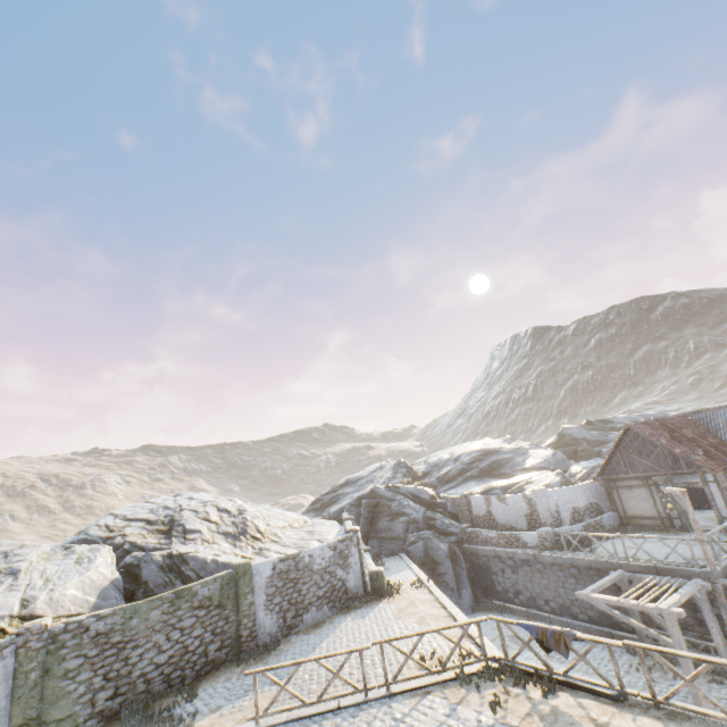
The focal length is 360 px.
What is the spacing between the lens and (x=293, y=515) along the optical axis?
105 feet

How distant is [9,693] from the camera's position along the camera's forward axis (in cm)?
1008

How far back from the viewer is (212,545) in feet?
63.2

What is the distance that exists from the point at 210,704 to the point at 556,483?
79.1 ft

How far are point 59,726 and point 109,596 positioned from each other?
4.42 m

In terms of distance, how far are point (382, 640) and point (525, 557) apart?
14089mm

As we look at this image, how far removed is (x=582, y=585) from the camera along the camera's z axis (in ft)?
59.6

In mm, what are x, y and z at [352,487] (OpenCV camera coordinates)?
(-1073, 12372, 36156)

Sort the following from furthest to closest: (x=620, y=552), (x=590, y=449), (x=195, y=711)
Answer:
(x=590, y=449)
(x=620, y=552)
(x=195, y=711)

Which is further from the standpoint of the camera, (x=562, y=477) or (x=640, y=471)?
(x=562, y=477)

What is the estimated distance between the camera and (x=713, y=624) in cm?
1340

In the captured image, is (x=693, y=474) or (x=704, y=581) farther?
(x=693, y=474)

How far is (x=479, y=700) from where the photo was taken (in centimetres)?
902

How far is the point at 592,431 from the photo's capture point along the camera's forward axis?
40219mm

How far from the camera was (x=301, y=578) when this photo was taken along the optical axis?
16.1 metres

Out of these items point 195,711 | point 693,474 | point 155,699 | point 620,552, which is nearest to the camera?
point 195,711

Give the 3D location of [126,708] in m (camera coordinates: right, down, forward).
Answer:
(-7.29, 10.61, 11.19)

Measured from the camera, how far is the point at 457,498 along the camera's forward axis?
27766 millimetres

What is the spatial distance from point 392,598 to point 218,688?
8175mm

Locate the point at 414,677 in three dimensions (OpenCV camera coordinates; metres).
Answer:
(1.40, 8.71, 10.09)

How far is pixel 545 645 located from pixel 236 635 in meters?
11.0

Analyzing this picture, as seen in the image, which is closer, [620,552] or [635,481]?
[620,552]

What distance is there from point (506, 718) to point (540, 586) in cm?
1410
